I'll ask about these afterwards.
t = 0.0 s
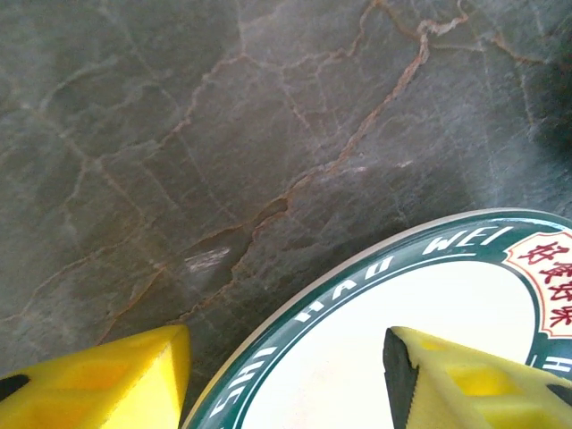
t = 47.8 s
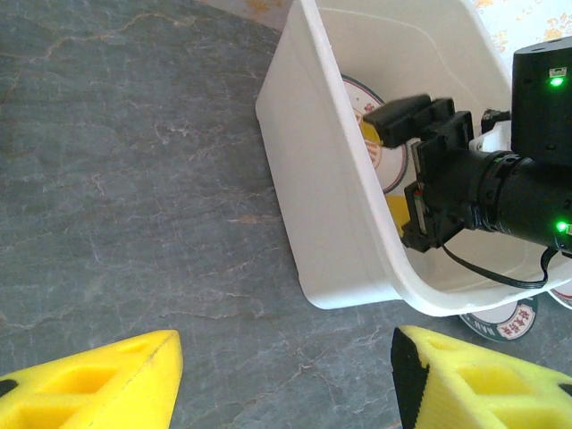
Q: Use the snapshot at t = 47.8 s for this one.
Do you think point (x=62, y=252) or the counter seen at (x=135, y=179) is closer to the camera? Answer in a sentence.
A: The nearer to the camera, of point (x=62, y=252) and the counter seen at (x=135, y=179), is point (x=62, y=252).
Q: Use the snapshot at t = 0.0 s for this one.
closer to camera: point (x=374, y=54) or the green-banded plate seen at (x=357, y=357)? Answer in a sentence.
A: Between point (x=374, y=54) and the green-banded plate seen at (x=357, y=357), the lens is nearest to point (x=374, y=54).
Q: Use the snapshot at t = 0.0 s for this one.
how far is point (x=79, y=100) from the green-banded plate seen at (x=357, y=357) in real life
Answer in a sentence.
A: The distance separating the green-banded plate seen at (x=357, y=357) and point (x=79, y=100) is roughly 4.2 in.
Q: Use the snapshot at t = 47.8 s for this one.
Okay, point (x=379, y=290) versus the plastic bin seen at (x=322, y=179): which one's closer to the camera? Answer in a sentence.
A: Of point (x=379, y=290) and the plastic bin seen at (x=322, y=179), the lower depth value goes to point (x=379, y=290).
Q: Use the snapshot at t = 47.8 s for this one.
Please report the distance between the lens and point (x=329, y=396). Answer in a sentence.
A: The estimated depth of point (x=329, y=396) from the camera is 13.8 in.
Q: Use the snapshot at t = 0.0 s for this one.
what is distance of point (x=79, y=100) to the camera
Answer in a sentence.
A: The photo places point (x=79, y=100) at a depth of 2.7 in.
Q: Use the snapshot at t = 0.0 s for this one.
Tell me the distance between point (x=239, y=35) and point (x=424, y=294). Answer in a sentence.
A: Point (x=239, y=35) and point (x=424, y=294) are 3.6 in apart.
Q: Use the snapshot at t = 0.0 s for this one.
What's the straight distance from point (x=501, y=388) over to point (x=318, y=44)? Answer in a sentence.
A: The segment joining point (x=501, y=388) and point (x=318, y=44) has a length of 3.1 in.
